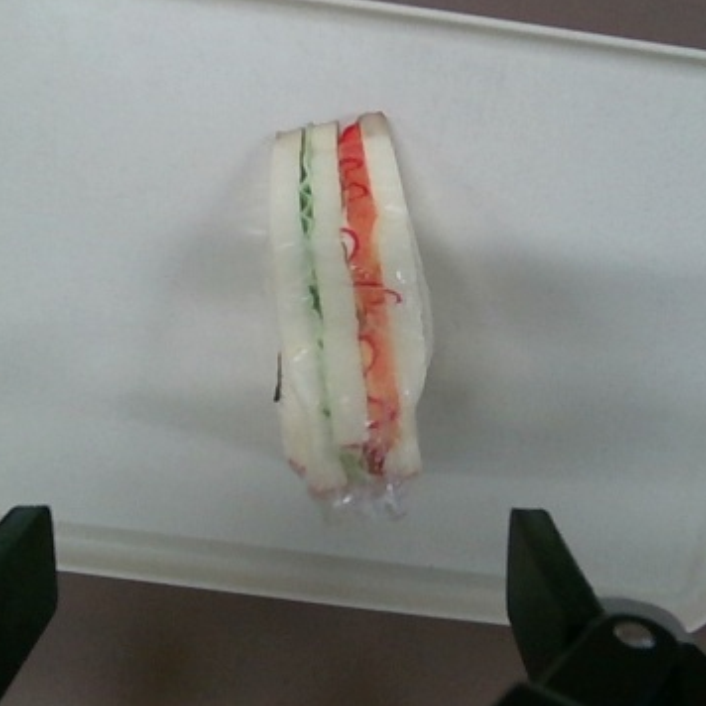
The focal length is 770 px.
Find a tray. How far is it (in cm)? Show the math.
Position in the image: (64, 242)
Opposite edges: (312, 602), (397, 7)
Apparent size = √((397 − 312)² + (602 − 7)²) = 601 px
True size ≈ 27.2 cm
Distance = focal length × true size ÷ apparent size = 770 × 27.2 ÷ 601 = 34.8 cm
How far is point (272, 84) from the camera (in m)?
0.313
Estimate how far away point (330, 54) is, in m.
0.311
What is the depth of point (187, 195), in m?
0.323
